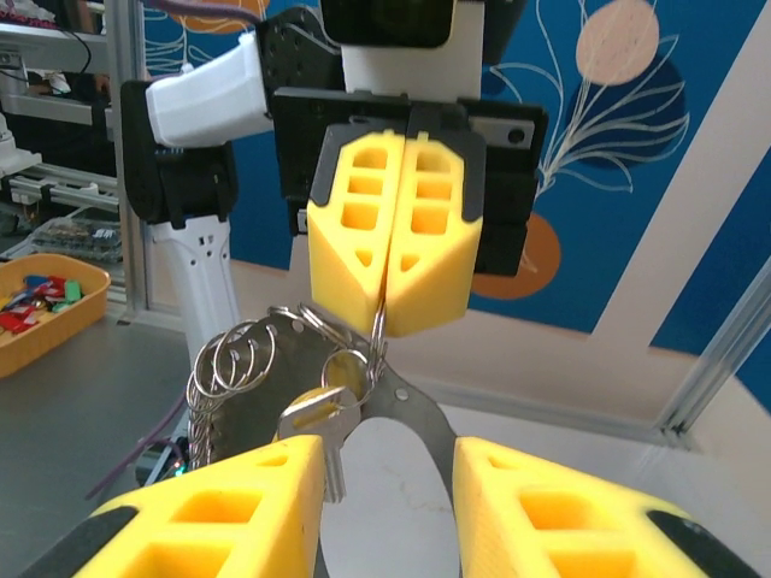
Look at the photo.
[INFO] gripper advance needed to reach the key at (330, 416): 0.037 m
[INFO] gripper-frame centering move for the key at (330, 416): 0.017 m left / 0.022 m down
